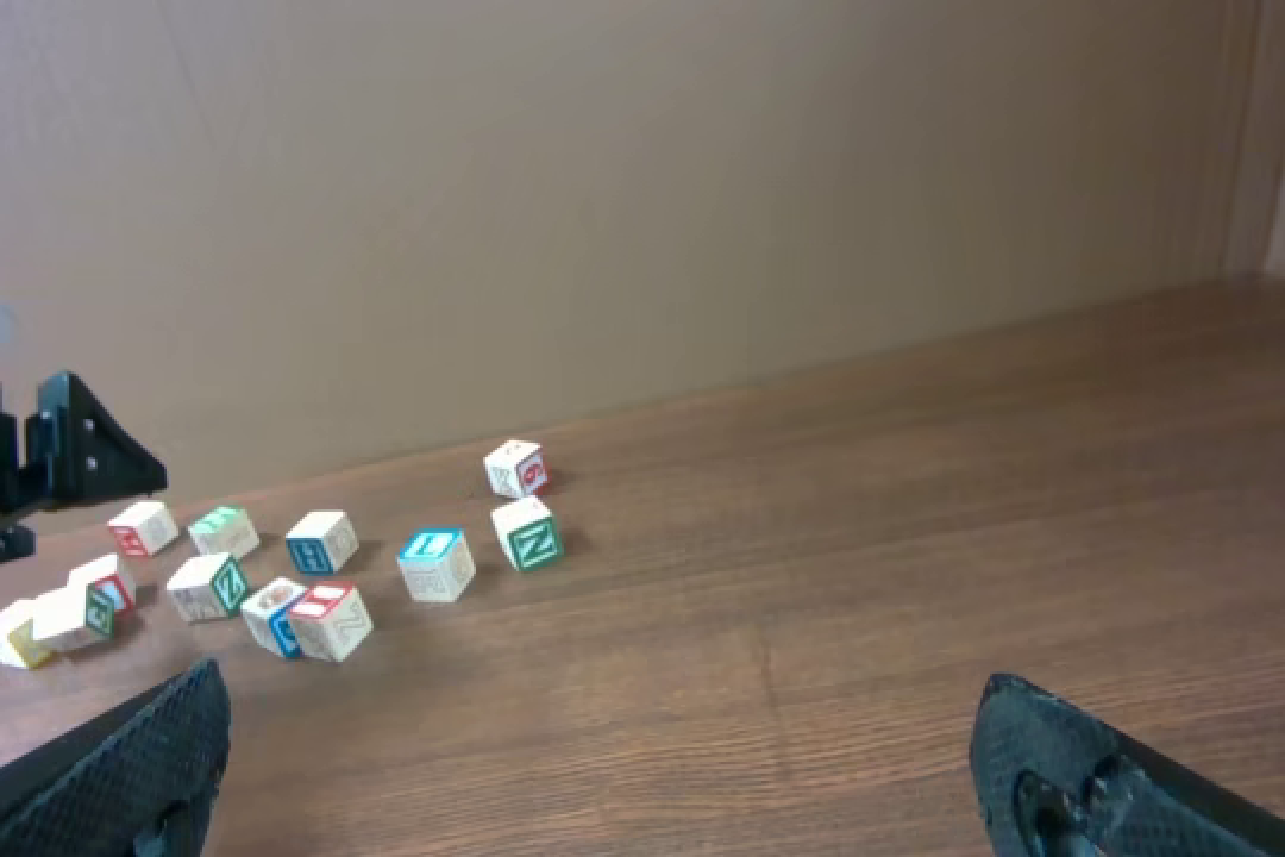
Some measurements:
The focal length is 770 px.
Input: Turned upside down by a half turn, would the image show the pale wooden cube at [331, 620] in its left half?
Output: no
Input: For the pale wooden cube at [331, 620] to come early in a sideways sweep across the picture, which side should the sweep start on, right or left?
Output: left
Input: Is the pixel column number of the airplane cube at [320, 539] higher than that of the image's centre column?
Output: no
